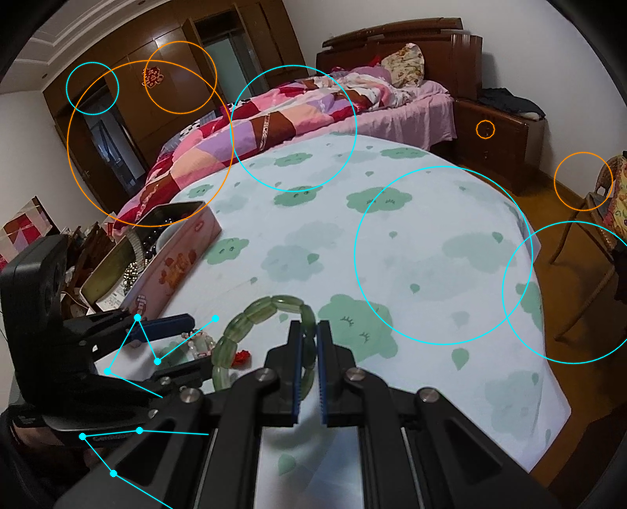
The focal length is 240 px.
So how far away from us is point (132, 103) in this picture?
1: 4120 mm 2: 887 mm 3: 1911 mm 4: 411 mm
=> 3
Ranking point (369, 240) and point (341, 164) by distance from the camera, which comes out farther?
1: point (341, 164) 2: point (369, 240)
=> 1
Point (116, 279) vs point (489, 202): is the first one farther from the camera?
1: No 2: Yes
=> 2
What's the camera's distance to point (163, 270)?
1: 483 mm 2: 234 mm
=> 2
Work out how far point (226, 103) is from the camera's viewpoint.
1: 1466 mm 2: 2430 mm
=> 2
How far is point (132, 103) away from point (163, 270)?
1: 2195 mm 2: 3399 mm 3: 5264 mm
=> 2
